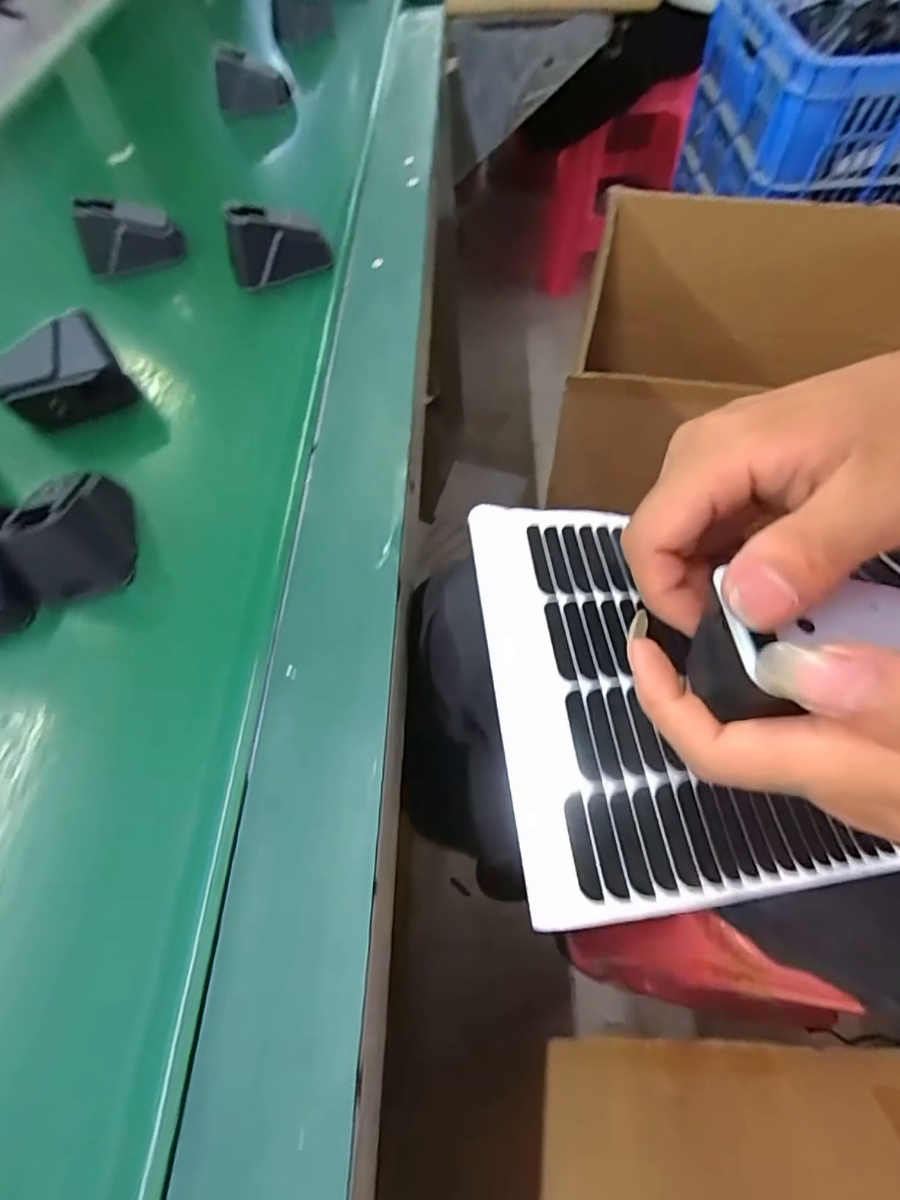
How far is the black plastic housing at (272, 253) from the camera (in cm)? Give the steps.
Endpoints: (228, 247), (331, 248)
Actual size ~ 7.1 cm
Size in the image = sqrt((331 - 228)**2 + (248 - 247)**2) = 103 px
Focal length ~ 540 px
Depth = focal length * actual size / size in the image = 540 * 7.1 / 103 = 37.2 cm
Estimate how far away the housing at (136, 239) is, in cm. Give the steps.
Endpoints: (78, 239), (185, 239)
Actual size ~ 7.8 cm
Size in the image = 185 - 78 = 107 px
Depth = focal length * actual size / size in the image = 540 * 7.8 / 107 = 39.4 cm
